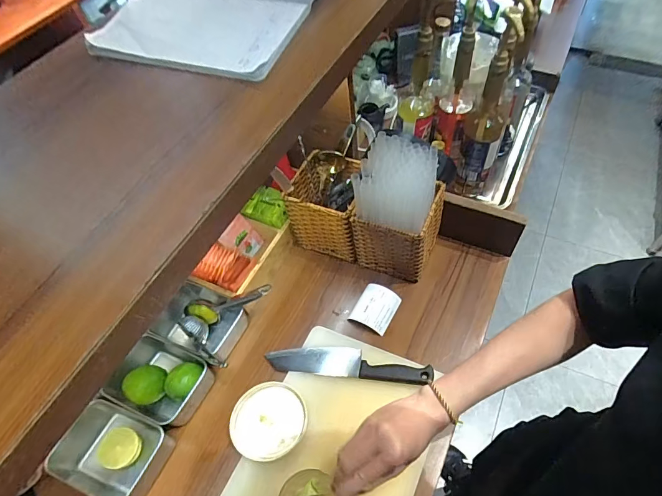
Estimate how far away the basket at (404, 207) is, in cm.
65.8
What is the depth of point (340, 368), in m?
0.616
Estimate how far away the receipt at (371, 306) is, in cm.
68.6
